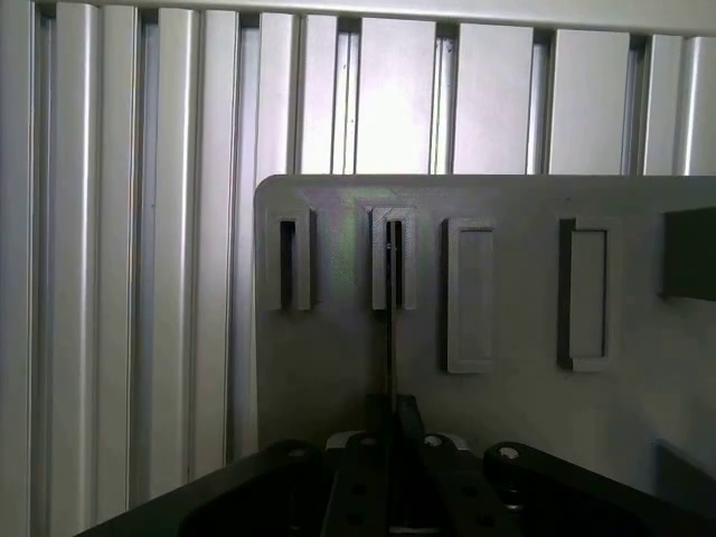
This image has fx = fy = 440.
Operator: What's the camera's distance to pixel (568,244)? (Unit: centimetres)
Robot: 16.9 centimetres
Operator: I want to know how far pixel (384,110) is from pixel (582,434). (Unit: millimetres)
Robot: 153 millimetres
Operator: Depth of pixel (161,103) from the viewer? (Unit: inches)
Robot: 6.9 inches
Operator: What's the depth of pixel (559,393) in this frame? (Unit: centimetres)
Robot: 17.4 centimetres
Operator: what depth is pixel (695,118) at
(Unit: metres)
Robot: 0.180 metres
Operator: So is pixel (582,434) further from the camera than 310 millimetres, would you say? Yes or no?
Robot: no
